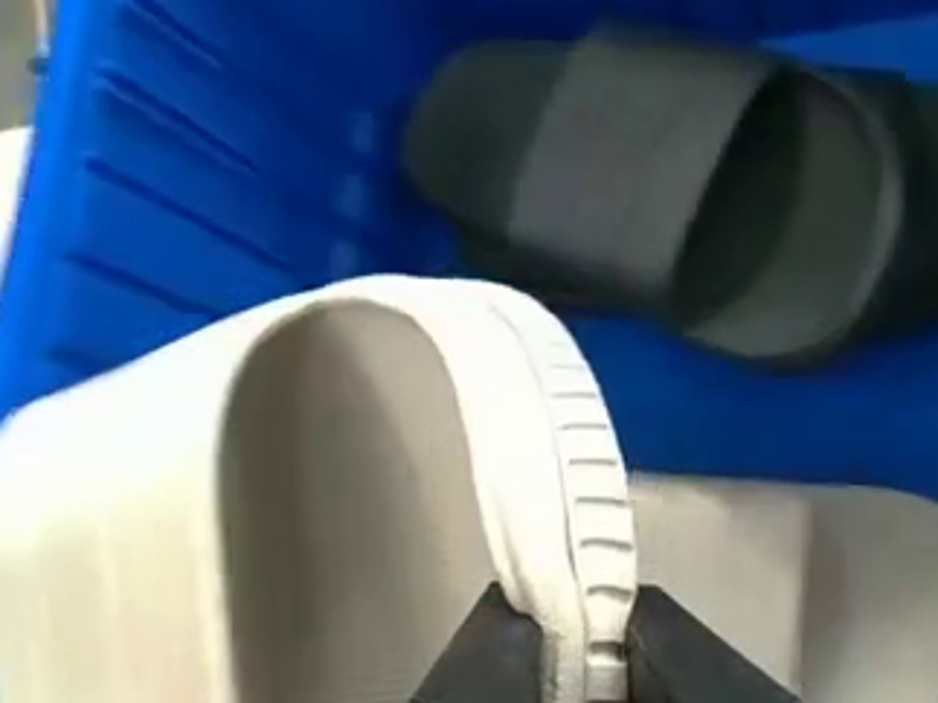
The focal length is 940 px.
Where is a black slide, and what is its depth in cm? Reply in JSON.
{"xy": [739, 178], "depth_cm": 29.0}
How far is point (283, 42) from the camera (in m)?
0.305
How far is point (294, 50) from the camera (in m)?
0.309
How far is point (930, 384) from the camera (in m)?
0.299
